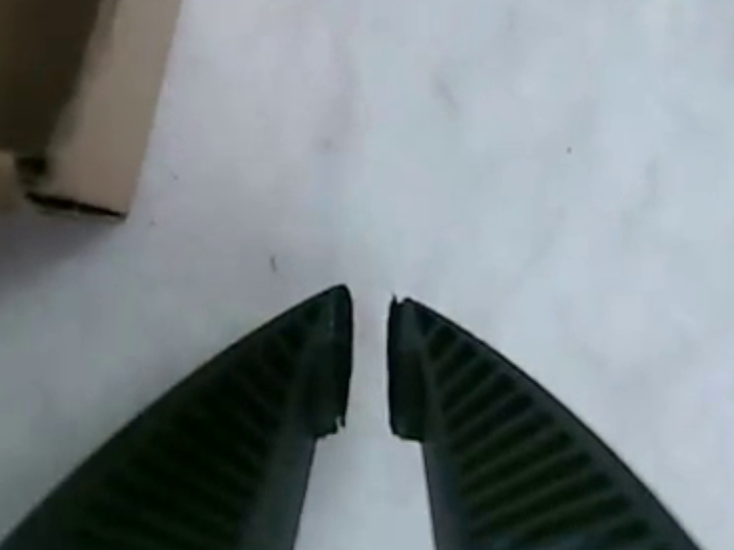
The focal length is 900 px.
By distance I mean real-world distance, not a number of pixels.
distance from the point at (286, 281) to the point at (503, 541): 6 centimetres
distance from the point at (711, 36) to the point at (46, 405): 12 centimetres
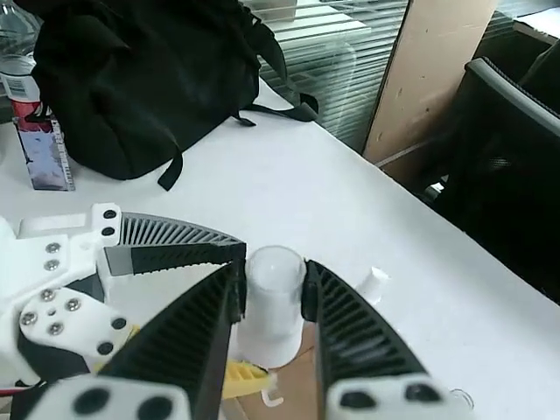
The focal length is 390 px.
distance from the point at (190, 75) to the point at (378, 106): 74 centimetres
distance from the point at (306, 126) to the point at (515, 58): 132 centimetres
